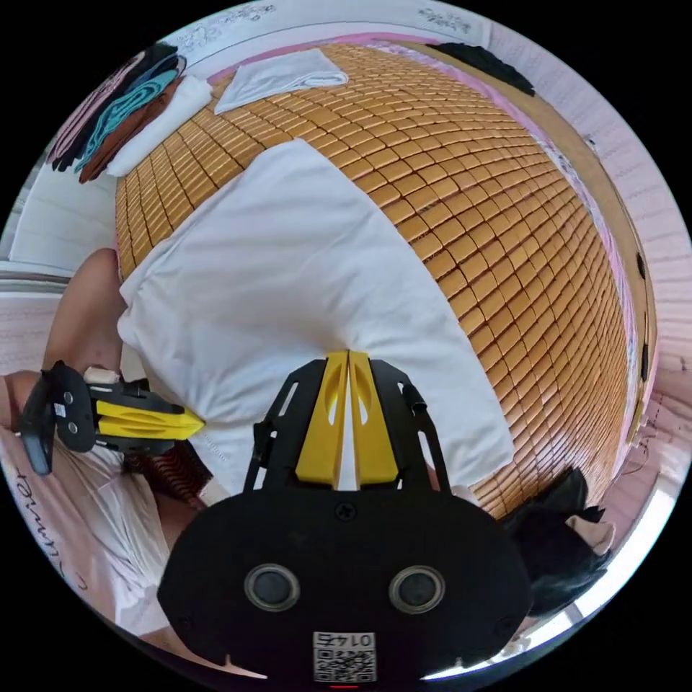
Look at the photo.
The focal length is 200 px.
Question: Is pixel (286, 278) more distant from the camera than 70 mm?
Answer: yes

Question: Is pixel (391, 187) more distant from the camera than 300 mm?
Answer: no

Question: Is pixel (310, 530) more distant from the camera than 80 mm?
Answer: no

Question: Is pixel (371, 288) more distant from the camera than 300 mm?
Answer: no

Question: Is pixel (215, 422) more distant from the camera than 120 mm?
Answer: yes

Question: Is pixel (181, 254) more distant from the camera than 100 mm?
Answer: yes

